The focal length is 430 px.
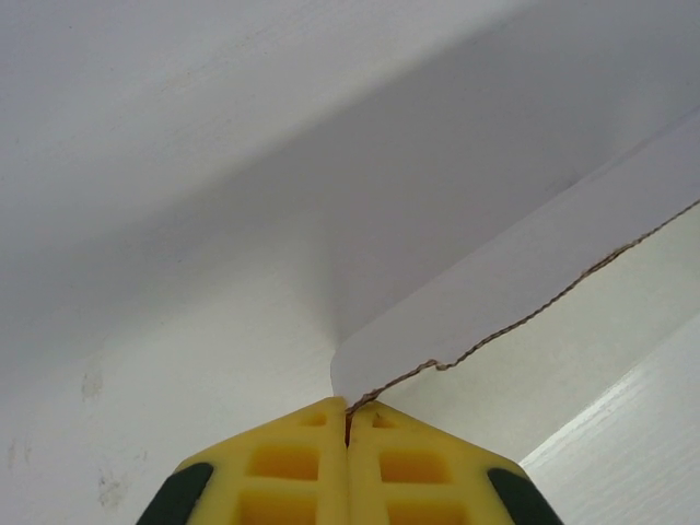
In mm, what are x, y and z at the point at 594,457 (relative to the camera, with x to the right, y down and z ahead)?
(128, 100, 218)

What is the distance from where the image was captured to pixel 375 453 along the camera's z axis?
0.07 meters

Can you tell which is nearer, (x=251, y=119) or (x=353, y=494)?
(x=353, y=494)

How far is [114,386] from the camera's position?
20.9 cm

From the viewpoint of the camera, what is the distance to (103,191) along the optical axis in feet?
0.70

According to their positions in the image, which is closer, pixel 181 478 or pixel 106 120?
pixel 181 478

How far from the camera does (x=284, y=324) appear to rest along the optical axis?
0.21 metres

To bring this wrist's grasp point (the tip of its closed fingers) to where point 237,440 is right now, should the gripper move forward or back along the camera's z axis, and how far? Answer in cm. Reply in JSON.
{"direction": "back", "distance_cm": 2.0}

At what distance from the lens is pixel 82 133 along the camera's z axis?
0.21 metres

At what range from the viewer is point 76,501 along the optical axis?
0.20 meters

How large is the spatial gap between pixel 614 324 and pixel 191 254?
22.0 cm

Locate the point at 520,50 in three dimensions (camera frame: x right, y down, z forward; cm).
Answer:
(9.3, -11.3, 22.7)

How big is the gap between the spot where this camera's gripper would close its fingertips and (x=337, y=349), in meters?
0.12

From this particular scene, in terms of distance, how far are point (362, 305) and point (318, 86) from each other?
11.5 centimetres

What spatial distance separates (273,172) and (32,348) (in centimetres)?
14.7

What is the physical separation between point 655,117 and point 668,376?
0.453 ft

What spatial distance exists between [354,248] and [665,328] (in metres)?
0.17

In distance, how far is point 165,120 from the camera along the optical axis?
0.22 meters

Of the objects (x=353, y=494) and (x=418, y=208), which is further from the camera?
(x=418, y=208)

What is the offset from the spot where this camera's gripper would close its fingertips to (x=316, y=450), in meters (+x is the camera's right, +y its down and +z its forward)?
(-0.007, -0.004, -0.023)

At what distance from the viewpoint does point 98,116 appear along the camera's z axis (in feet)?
0.70

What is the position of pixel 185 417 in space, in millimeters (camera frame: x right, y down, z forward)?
(-79, 76, 210)

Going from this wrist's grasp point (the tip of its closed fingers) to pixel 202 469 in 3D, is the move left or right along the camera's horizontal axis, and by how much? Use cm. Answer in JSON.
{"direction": "left", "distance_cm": 2.3}

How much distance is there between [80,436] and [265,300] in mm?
111

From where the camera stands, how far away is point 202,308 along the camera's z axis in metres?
0.21
